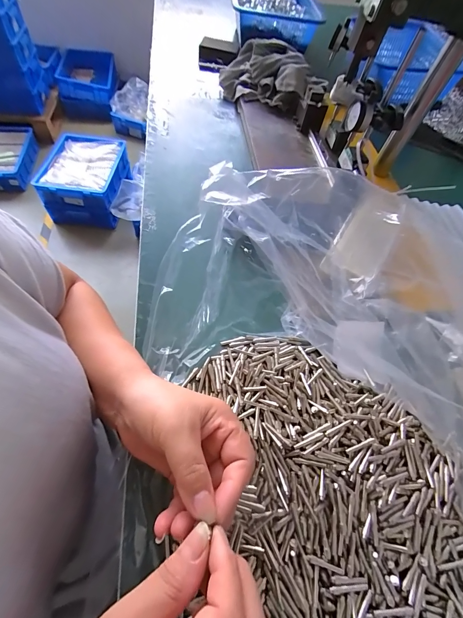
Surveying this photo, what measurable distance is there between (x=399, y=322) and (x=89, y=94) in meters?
2.349

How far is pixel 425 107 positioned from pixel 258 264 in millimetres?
394

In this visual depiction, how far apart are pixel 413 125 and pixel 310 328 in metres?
0.387

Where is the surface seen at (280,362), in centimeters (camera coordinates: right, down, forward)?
(5.4, 6.0, 33.0)

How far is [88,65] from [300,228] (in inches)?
107.71

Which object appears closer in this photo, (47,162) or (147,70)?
(47,162)

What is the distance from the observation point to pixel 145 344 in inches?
12.84

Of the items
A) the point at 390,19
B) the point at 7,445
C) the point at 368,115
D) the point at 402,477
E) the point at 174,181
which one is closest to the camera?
the point at 7,445

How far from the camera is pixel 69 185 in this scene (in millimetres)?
1302

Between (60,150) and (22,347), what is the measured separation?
160.5cm

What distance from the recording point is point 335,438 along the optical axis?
0.894 ft

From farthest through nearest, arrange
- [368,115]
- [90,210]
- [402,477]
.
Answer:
[90,210], [368,115], [402,477]

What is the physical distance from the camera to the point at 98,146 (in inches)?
56.49

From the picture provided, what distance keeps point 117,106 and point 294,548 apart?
7.665 ft

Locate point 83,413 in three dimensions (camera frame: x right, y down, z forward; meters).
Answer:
(-0.121, 0.086, 0.242)

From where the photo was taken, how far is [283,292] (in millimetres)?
313

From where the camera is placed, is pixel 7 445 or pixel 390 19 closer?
pixel 7 445

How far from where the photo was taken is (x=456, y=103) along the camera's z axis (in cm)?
67.8

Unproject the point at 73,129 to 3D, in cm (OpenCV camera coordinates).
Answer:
(-106.7, -121.0, 200.0)

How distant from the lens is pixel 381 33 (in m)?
0.351

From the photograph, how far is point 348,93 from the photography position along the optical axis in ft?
1.387

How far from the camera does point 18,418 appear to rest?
0.597 feet

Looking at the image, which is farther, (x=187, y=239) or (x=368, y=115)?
(x=368, y=115)
